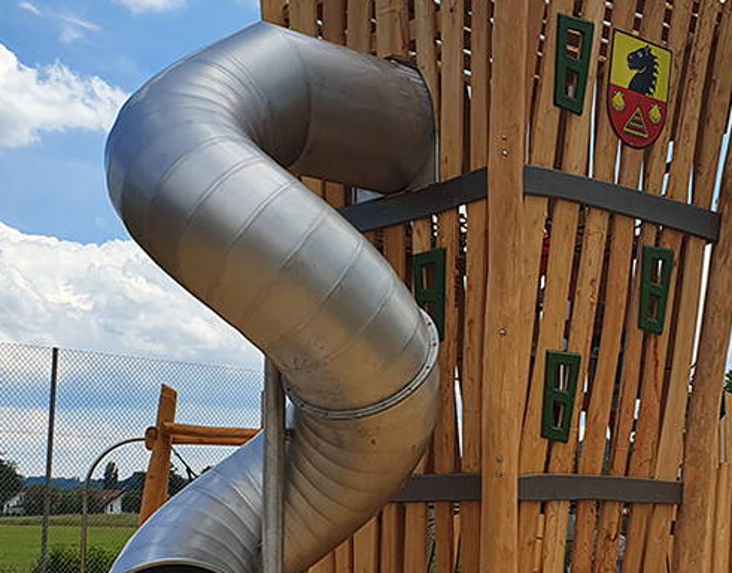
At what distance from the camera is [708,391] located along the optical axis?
251 inches

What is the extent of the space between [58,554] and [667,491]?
230 inches

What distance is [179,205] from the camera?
4.26 meters

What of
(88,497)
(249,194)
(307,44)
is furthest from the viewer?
(88,497)

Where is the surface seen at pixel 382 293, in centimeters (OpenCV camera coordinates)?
(6, 3, 454)

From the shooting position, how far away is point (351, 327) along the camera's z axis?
4466 mm

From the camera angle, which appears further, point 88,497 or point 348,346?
point 88,497

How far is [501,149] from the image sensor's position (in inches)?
228

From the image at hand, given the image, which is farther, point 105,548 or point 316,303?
point 105,548

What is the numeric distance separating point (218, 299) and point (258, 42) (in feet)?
4.83

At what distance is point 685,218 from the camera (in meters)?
6.39

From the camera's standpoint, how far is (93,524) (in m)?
10.7

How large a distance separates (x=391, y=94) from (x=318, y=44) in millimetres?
449

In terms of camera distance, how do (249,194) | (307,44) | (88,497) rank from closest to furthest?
(249,194) → (307,44) → (88,497)

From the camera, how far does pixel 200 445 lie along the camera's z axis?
8.78 metres

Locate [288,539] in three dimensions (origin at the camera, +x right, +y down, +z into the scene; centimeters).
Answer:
(-32, 106, 521)

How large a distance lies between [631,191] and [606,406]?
3.54ft

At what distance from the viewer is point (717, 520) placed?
6.78 meters

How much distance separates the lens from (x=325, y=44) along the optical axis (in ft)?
18.8

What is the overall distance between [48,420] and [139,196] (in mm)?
6423

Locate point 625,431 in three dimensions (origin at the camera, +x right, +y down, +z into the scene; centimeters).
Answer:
(131, 73, 618)

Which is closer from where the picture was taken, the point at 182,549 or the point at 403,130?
the point at 182,549

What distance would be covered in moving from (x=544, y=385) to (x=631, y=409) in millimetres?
589
